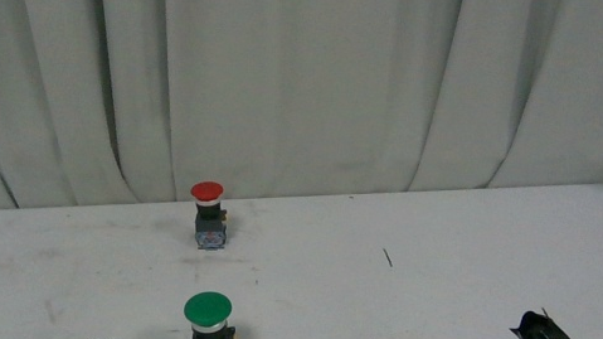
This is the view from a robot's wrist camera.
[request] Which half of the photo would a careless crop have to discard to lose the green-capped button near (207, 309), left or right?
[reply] Left.
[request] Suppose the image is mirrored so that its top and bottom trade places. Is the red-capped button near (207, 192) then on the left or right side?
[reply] Left.
